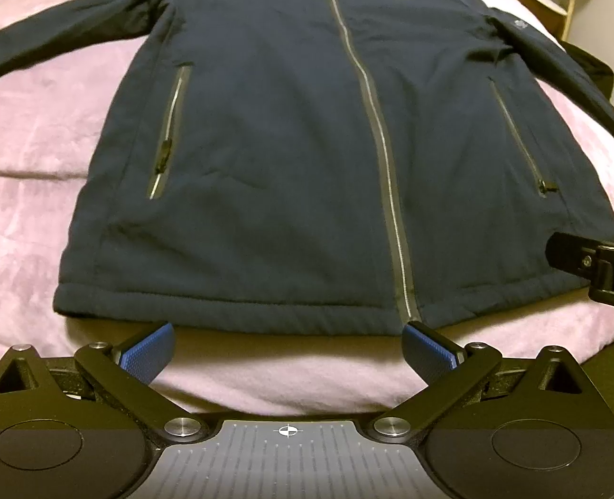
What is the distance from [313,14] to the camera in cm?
38.5

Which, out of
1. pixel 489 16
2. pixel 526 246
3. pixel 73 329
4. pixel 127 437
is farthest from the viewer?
pixel 489 16

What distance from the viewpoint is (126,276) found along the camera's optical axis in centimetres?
20.3

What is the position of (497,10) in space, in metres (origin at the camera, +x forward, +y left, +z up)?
(0.488, -0.371, 0.447)

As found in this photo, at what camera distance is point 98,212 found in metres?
0.219

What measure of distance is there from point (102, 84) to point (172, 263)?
252 mm

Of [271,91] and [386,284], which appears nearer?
[386,284]

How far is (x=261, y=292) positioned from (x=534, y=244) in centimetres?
23.6

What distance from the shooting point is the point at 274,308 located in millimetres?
220

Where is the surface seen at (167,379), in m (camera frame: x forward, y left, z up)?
(0.213, 0.092, -0.088)

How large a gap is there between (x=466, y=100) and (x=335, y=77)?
139 mm

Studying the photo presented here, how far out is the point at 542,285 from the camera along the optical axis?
0.855ft

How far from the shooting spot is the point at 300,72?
31.4cm

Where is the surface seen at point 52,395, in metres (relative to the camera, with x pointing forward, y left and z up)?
(0.059, 0.056, -0.033)

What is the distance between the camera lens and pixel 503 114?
1.071 ft

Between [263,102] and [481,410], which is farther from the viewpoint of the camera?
[263,102]

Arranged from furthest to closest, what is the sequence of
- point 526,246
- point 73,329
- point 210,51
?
point 210,51 > point 526,246 > point 73,329

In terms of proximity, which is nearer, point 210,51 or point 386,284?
point 386,284

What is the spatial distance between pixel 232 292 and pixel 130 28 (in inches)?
15.20

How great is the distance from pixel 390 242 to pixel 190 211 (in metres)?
0.143

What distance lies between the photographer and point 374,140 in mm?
287

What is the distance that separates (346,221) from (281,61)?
189 mm

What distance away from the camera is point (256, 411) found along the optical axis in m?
0.215
